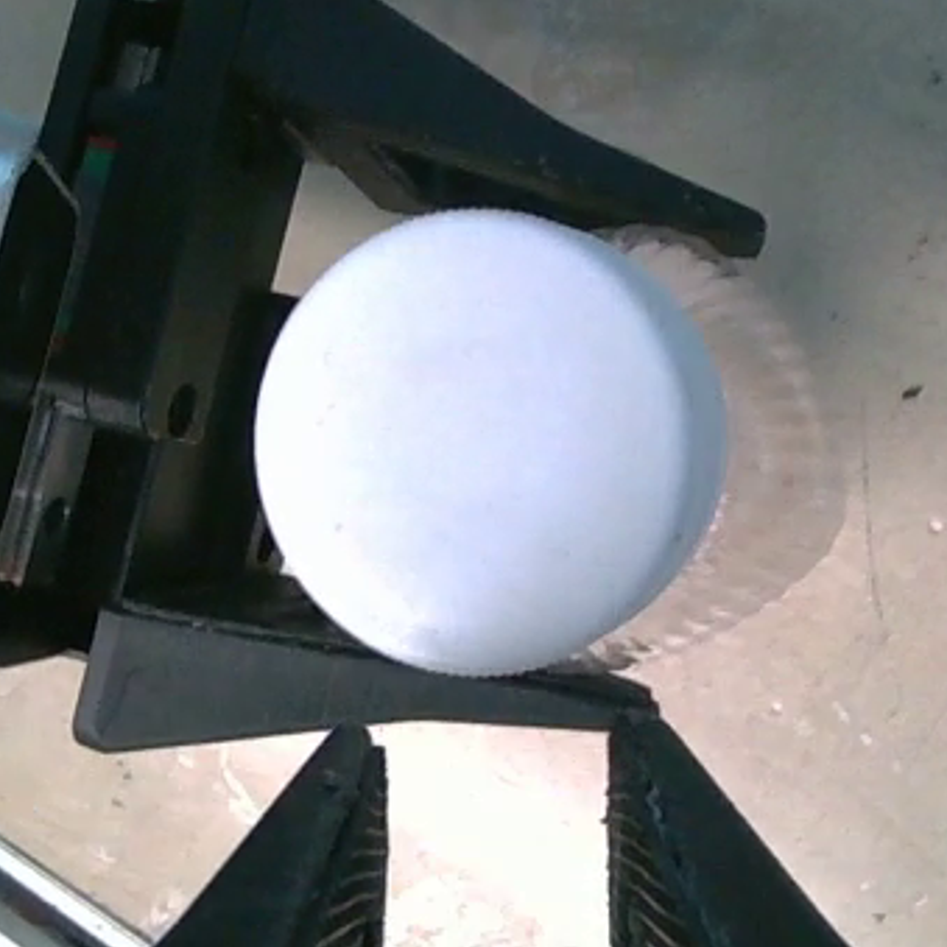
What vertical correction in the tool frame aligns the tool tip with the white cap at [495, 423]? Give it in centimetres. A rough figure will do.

up: 3

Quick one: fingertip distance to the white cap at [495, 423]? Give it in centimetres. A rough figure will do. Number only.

3

